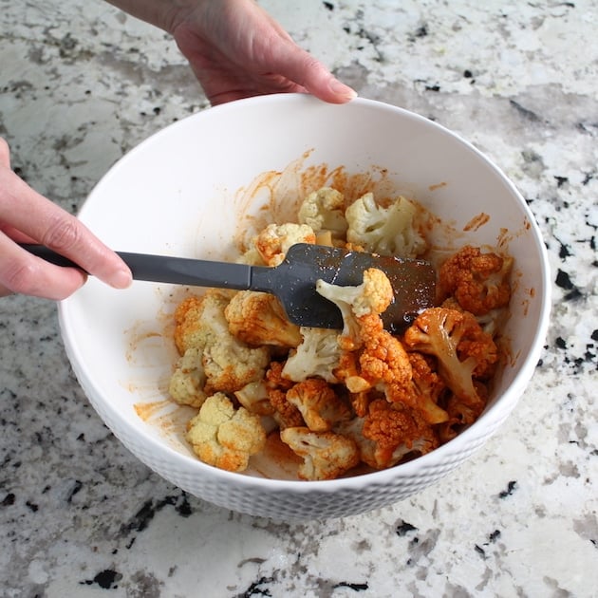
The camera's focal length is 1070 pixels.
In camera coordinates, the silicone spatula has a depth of 23.3 inches.
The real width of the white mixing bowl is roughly 10.9 inches.
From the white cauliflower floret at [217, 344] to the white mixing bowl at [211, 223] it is 3.5 inches.
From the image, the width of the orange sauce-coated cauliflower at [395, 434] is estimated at 1.6 inches.
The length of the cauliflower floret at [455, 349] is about 2.3 inches.
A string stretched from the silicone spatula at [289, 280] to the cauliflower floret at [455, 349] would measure 3.9 inches.
